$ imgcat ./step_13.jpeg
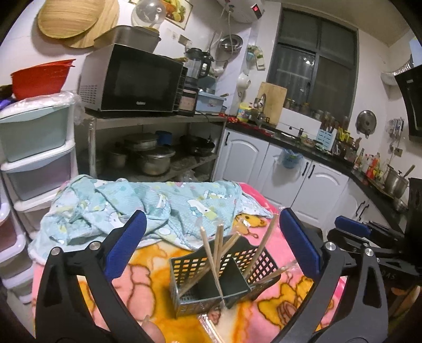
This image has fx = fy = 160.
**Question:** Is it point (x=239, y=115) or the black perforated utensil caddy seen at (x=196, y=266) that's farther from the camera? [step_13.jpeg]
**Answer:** point (x=239, y=115)

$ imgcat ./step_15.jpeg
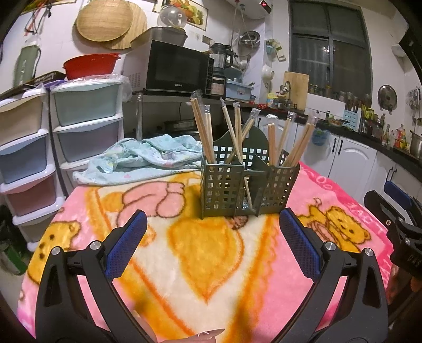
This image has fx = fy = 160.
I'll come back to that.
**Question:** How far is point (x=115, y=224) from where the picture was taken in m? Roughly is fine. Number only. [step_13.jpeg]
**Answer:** 0.3

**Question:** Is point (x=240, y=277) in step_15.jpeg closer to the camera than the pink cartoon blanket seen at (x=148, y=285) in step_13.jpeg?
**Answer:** Yep.

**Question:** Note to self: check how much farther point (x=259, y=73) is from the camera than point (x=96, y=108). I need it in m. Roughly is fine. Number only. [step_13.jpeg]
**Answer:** 1.2

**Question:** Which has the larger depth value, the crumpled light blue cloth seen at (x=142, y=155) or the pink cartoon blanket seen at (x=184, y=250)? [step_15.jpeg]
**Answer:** crumpled light blue cloth

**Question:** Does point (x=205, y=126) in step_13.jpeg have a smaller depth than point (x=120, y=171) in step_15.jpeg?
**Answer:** Nope.

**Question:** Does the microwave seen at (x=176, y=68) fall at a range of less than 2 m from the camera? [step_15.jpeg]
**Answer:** Yep.

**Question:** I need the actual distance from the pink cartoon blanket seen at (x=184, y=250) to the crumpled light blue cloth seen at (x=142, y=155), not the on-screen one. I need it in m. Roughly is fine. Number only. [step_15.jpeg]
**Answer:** 0.3

